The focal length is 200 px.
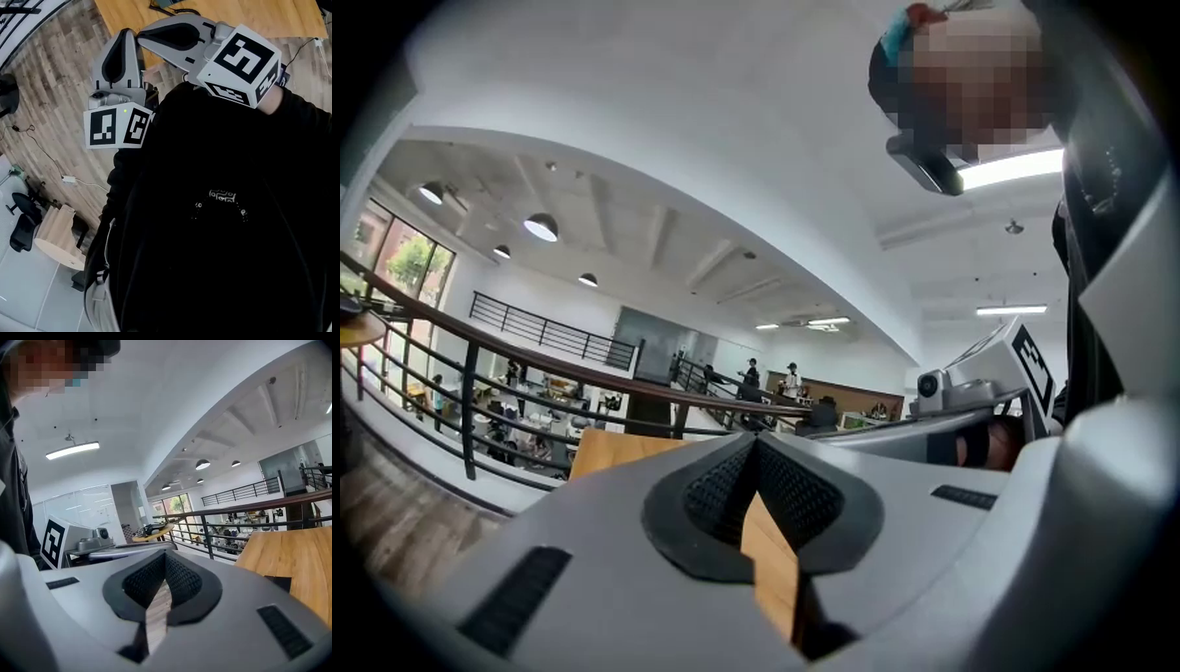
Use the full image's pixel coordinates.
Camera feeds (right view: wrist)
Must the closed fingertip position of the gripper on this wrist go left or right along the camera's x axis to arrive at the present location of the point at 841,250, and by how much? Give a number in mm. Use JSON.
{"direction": "right", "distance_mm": 898}

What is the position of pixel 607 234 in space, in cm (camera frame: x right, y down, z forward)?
(-386.9, -264.6, 408.0)

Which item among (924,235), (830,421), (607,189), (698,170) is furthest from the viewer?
(607,189)

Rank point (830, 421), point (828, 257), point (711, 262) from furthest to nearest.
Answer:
point (711, 262), point (828, 257), point (830, 421)

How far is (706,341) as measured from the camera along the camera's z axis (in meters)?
6.658

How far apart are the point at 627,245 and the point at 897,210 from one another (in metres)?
5.982

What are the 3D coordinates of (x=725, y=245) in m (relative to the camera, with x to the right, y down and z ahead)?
(-0.688, -1.930, 3.924)

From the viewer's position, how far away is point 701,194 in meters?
1.091

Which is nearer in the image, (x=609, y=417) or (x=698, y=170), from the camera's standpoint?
(x=609, y=417)

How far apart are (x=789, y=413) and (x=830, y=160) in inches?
105.01

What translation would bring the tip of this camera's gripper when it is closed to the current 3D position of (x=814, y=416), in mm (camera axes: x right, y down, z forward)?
(447, 597, 1390)

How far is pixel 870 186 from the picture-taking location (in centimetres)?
184.5

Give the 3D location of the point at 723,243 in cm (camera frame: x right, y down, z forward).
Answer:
(-72.5, -198.3, 396.7)

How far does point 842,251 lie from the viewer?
1.959 m

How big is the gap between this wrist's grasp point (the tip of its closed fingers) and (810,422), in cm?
159.6

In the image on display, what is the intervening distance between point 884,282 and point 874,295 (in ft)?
1.440

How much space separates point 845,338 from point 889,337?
2.959 meters

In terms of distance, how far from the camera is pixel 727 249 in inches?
152.86

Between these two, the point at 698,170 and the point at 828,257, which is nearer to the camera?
the point at 698,170

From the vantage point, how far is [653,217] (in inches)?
137.74

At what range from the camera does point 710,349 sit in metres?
6.673

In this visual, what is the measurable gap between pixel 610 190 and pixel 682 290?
3771 millimetres

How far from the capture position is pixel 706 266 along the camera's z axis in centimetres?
478.4

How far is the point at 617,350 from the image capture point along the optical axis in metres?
5.453

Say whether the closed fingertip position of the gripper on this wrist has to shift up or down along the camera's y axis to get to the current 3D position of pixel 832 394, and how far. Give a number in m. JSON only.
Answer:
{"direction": "down", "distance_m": 1.637}

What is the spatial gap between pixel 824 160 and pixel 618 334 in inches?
262.19

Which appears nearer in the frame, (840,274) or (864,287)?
(840,274)
